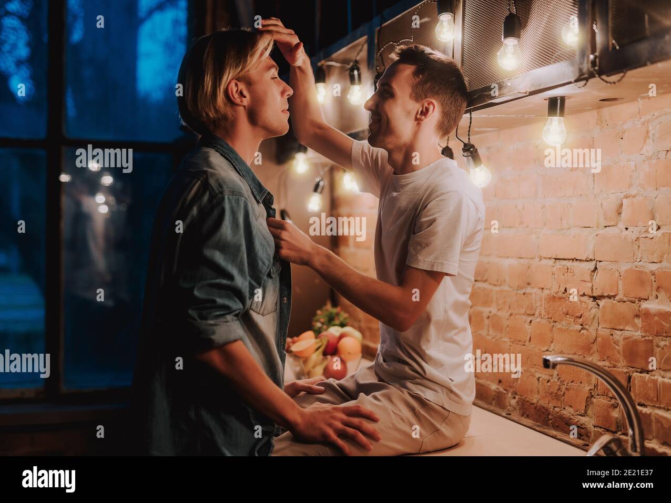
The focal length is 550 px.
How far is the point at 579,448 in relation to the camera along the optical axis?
1.62 meters

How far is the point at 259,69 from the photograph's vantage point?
1440 mm

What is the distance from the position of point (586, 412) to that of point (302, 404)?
2.91ft

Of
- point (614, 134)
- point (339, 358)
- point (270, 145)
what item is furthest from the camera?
point (270, 145)

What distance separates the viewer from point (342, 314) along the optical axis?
112 inches

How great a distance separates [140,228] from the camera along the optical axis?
3.31 meters

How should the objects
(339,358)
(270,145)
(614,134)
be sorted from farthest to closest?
(270,145), (339,358), (614,134)

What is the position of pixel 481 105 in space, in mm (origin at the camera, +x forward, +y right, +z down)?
(1526, 407, -407)

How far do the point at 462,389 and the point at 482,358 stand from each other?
0.64 meters

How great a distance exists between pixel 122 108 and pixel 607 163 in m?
2.75

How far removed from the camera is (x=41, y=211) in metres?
3.08

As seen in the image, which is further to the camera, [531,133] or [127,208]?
[127,208]

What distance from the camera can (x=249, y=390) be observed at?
1173 mm

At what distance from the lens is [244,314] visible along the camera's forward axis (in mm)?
1280

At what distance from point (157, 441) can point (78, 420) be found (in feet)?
6.85

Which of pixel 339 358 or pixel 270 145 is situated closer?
pixel 339 358

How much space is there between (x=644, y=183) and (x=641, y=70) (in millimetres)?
493

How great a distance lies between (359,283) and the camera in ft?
4.58

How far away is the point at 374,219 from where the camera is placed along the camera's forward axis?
2784 mm

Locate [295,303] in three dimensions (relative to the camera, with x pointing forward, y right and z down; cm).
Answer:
(307, -23, 29)

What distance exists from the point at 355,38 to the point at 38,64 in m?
2.05

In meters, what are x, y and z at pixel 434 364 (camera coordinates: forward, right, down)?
(1.50, 0.27, 0.31)

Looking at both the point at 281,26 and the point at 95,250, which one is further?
the point at 95,250
